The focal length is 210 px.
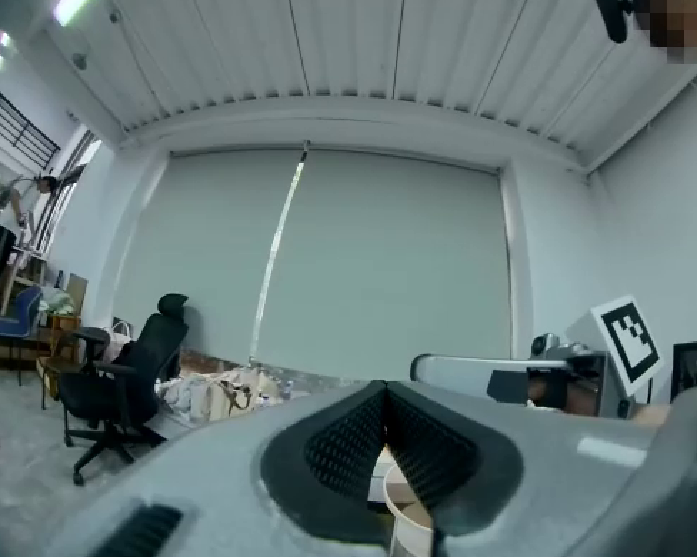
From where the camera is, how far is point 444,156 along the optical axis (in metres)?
1.663

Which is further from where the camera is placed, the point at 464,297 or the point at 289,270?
the point at 289,270

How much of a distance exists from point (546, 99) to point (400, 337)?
2.279 metres

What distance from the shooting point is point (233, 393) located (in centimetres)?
122.9

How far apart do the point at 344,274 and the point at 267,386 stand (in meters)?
1.106

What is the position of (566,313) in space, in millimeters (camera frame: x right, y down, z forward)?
(1464, 252, 1020)

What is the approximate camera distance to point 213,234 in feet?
5.516

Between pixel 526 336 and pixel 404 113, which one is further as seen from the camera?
pixel 404 113

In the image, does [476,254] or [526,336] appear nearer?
[526,336]

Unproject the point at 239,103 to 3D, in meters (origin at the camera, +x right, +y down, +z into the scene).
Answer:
(-1.146, -1.702, 1.722)

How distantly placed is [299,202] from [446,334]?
4.808 feet

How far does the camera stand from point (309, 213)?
162.5 centimetres

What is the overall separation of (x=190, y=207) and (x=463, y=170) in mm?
2528

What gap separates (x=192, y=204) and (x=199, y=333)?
1.188 meters

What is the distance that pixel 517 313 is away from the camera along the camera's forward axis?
1.217 metres

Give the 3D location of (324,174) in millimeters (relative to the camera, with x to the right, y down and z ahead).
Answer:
(-214, -861, 1716)

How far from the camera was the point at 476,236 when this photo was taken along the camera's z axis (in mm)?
1456

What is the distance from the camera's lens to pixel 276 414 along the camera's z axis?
0.074m

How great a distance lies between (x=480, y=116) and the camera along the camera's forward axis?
1416mm

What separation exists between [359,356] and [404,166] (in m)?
1.553

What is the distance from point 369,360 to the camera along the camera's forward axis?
1.306 meters
